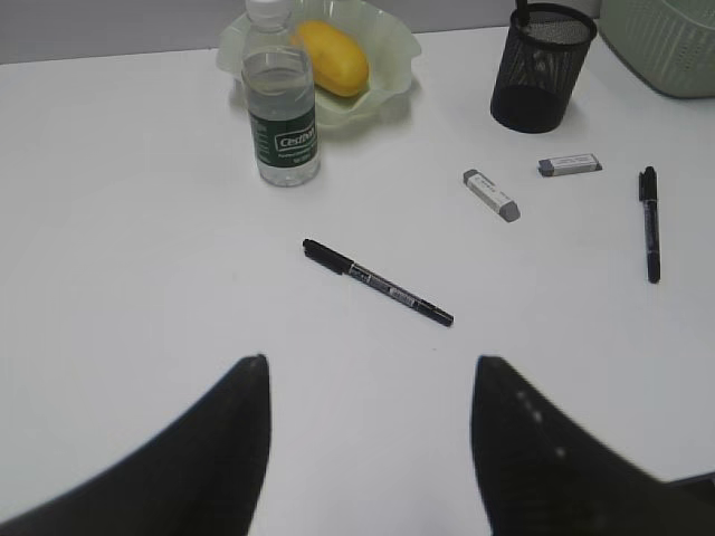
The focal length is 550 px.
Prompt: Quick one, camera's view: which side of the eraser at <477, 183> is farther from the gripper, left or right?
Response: Right

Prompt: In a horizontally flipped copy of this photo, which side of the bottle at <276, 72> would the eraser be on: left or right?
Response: Left

